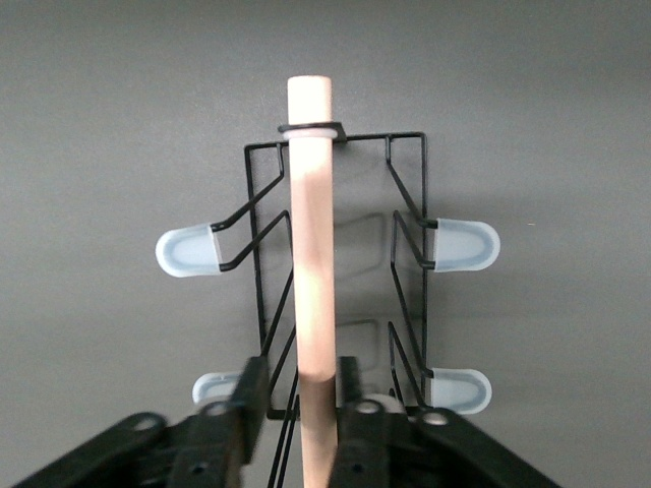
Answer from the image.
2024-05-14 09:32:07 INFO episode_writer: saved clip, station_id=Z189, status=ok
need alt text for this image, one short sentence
A pale wooden rod in front of a black wire rack with white-tipped prongs, seen above a robot gripper.

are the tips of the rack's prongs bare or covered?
Covered with whitish translucent caps

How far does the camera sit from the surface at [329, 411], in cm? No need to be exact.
15 cm

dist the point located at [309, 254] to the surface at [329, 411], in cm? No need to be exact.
6 cm

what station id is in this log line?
Z189

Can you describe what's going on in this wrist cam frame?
A black wire rack with whitish translucent tips on its prongs sits against a plain grey surface. A pale wooden rod runs up the middle of the view, in front of the rack. Dark gripper fingers come in from the bottom edge.

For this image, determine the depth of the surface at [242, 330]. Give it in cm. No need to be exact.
32 cm

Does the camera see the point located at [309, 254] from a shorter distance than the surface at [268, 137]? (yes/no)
Yes

